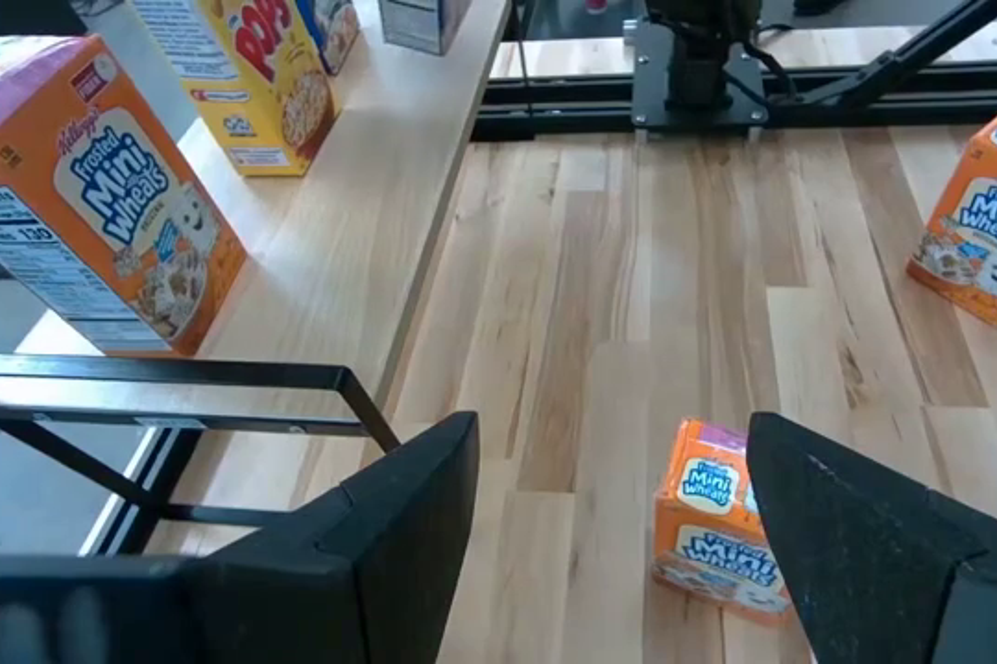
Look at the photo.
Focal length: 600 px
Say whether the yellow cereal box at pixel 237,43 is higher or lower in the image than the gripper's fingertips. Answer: The yellow cereal box at pixel 237,43 is higher in the image.
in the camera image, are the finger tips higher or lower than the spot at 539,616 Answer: The finger tips are higher in the camera image.
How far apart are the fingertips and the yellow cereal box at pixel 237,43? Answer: 30.7 cm in a straight line.
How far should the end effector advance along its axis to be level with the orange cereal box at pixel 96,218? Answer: The orange cereal box at pixel 96,218 is 13.2 cm ahead.
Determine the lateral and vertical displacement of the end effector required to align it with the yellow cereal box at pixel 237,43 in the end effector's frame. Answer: In the gripper's own frame, pointing the fingers straight at the yellow cereal box at pixel 237,43 calls for a shift of 17.7 cm to the left and 9.3 cm up.
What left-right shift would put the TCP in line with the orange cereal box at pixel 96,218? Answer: Around 19.1 cm to the left.
